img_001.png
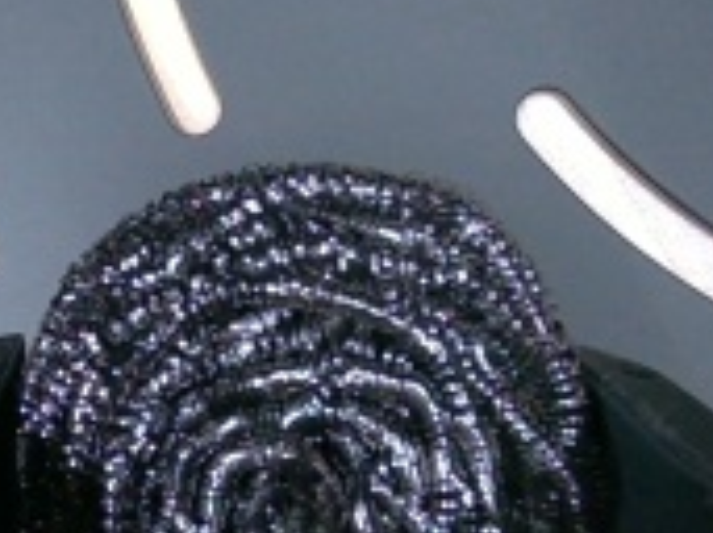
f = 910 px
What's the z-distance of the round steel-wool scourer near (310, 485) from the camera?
approximately 6.3 centimeters
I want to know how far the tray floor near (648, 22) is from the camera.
approximately 13.4 centimeters
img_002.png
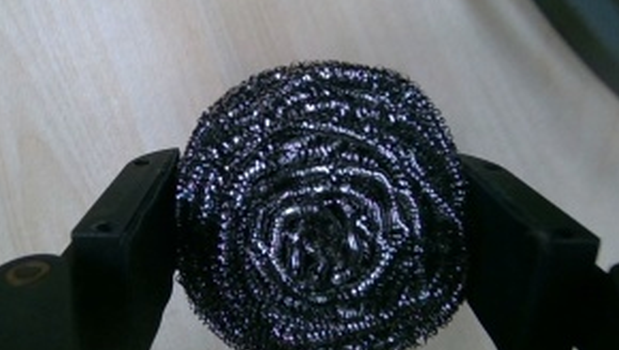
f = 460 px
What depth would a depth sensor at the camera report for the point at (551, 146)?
approximately 15.4 centimeters
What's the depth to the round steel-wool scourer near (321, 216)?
approximately 6.7 centimeters
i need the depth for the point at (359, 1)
approximately 14.8 centimeters
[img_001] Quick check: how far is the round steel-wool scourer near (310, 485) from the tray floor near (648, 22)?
approximately 9.6 centimeters
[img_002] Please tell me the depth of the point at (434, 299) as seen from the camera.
approximately 7.5 centimeters
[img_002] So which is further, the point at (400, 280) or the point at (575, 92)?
the point at (575, 92)
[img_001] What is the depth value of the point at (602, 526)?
approximately 7.8 centimeters
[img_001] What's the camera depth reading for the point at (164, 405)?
approximately 6.4 centimeters
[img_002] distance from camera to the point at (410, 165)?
approximately 7.0 centimeters
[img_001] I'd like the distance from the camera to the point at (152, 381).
approximately 6.5 centimeters
